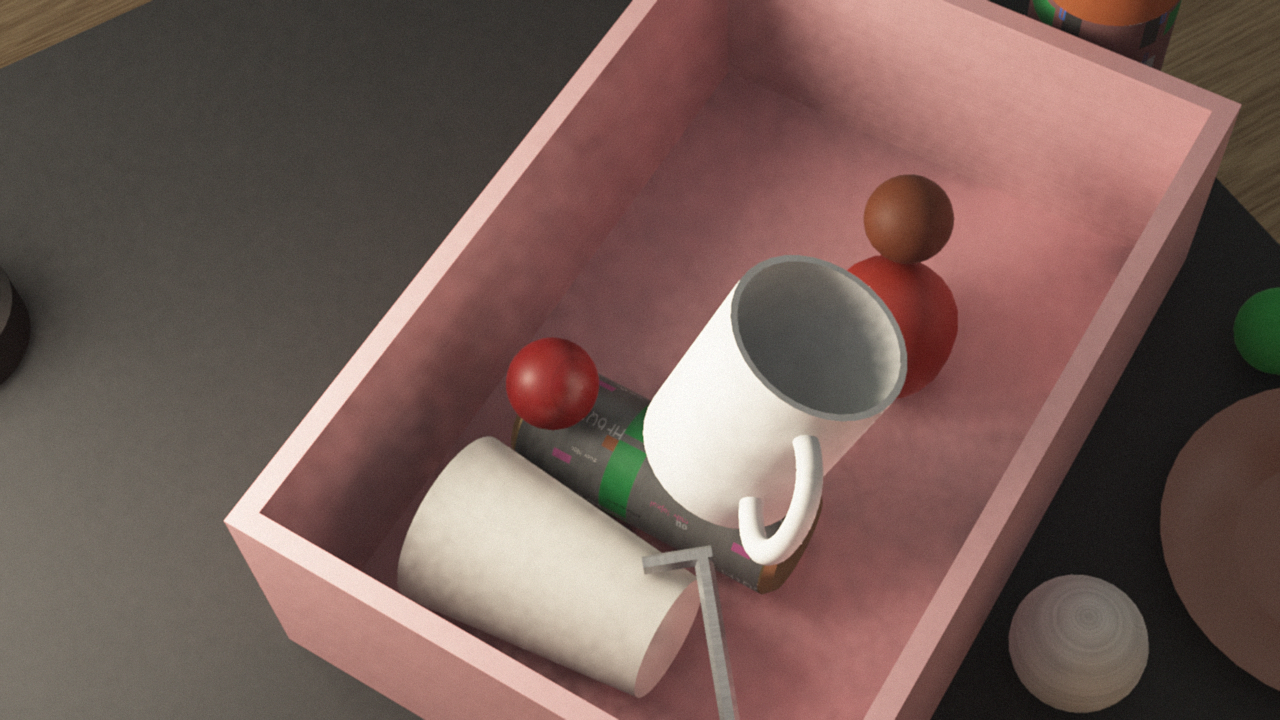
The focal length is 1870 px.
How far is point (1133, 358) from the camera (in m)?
0.878
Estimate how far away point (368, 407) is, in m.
0.770
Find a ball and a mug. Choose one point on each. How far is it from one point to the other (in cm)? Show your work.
Ball: pixel (552, 383), depth ≈ 77.9 cm
Mug: pixel (755, 430), depth ≈ 71.2 cm
Difference across the image ≈ 8.2 cm
Depth difference = 77.9 - 71.2 = 6.7 cm
Straight-line distance = √(difference across the image² + depth difference²) = √(8.2² + 6.7²) = 10.6 cm
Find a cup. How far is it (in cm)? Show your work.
Location: (544, 571)
Opposite edges: (421, 503), (686, 635)
Size in pixels = √((686 - 421)² + (635 - 503)²) = 296 px
Real size ≈ 12.4 cm
Distance = focal length × real size / size in pixels = 1870 × 12.4 / 296 = 78.3 cm
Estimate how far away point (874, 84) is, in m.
0.914
